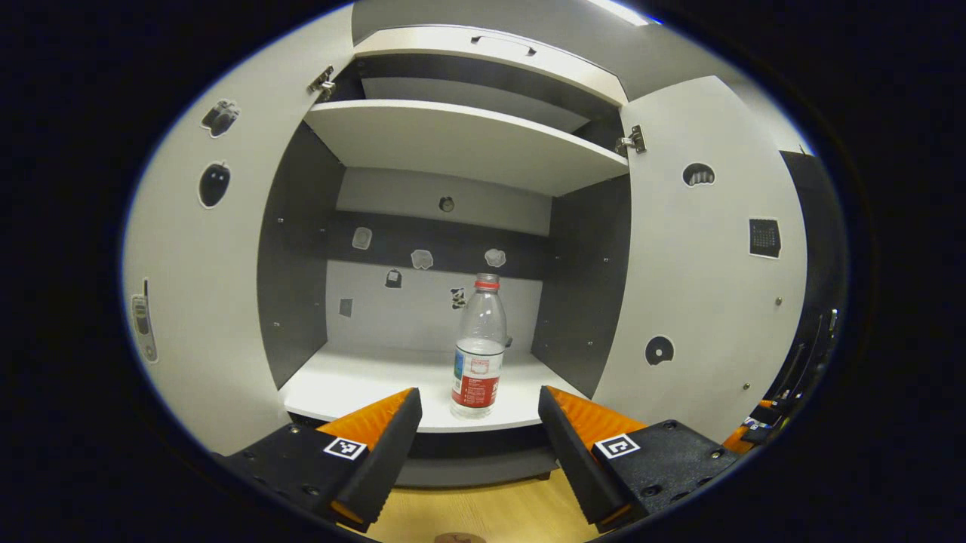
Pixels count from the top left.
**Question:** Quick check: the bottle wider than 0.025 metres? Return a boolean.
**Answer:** True

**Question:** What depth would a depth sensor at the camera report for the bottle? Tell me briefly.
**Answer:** Roughly 0.268 metres from the viewpoint.

